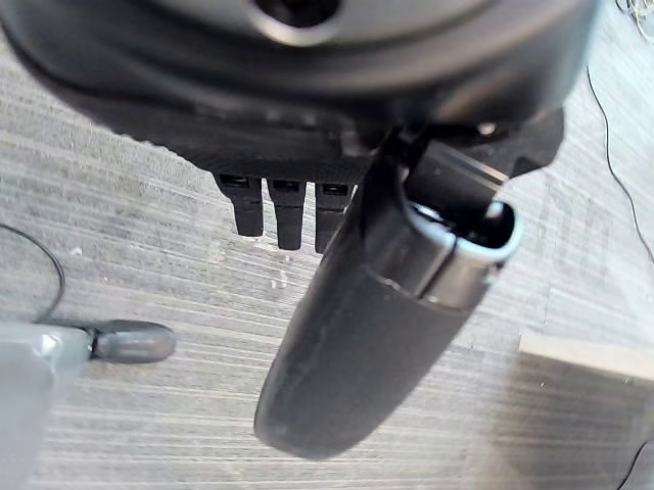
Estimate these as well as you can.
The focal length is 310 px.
Prompt: How far apart are pixel (406, 322) and pixel (570, 292) in real space, point to point? (in millimetres) Digits only.
Response: 1256

Prompt: Does the gap between the lens and pixel (306, 38) exceed 20 mm? Write 1 for yes and 0 for no.
Response: 1

Prompt: Which sits further from the lens, pixel (570, 292) or pixel (213, 360)?
Response: pixel (570, 292)

Prompt: Give the 3D distance separating pixel (213, 360) and pixel (575, 120). (in millimetres) Digits only.
Response: 1396

